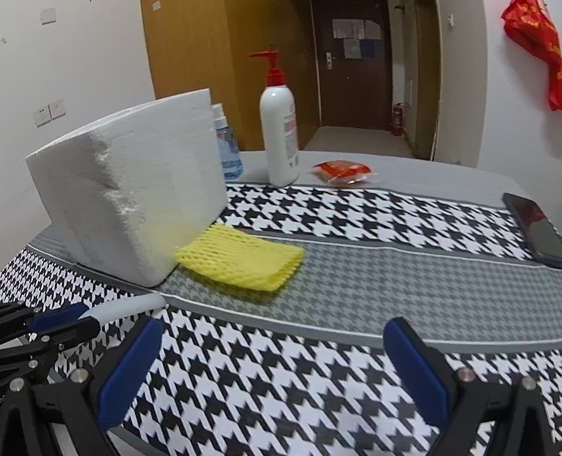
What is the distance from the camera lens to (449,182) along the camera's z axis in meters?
0.36

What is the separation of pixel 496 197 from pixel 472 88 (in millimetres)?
1099

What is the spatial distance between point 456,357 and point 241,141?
4.849 feet

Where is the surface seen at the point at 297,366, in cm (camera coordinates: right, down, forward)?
(1.2, 9.2, 15.8)

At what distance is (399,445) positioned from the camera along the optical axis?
0.333 feet

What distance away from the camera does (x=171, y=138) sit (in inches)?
8.71

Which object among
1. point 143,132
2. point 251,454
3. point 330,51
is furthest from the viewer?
point 330,51

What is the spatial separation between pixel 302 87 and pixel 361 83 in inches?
43.71

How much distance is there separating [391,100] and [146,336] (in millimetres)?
3836

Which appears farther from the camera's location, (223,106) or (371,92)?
(371,92)

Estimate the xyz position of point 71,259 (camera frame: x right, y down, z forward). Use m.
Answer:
(-0.292, 0.039, 0.283)

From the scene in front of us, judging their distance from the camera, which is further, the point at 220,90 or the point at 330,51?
the point at 330,51

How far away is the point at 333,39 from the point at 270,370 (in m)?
3.82

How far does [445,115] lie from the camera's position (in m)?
1.42

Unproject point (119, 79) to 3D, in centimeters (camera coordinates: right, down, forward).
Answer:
(-87.9, -84.2, 109.4)

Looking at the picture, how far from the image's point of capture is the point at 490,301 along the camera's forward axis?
174 mm

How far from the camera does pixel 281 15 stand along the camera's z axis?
1.72 metres

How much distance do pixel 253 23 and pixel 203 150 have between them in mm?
1595

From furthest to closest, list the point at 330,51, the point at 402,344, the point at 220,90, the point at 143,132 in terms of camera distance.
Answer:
the point at 330,51
the point at 220,90
the point at 143,132
the point at 402,344

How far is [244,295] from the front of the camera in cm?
21.7

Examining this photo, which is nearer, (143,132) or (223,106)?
(143,132)

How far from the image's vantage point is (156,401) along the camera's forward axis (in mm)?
136

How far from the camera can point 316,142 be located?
3.00 meters
